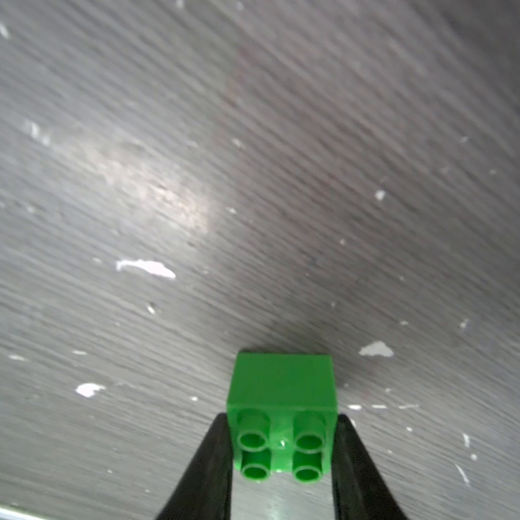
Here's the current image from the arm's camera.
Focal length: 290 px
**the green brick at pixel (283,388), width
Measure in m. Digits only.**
0.032

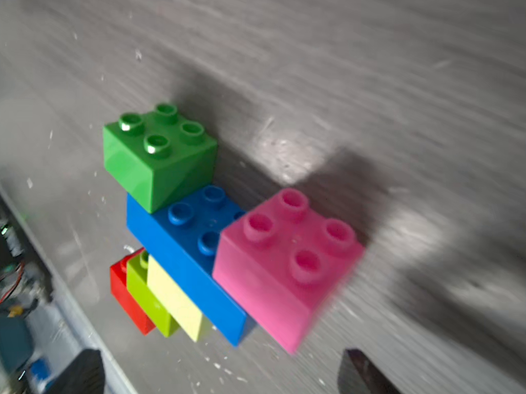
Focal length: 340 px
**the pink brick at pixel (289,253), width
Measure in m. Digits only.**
0.032

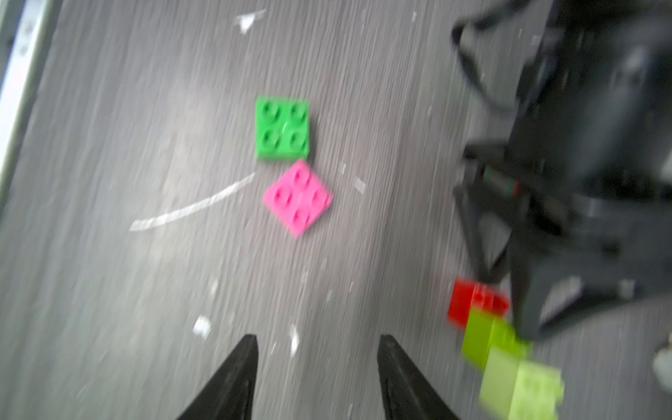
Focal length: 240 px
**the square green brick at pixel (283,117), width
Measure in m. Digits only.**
0.031

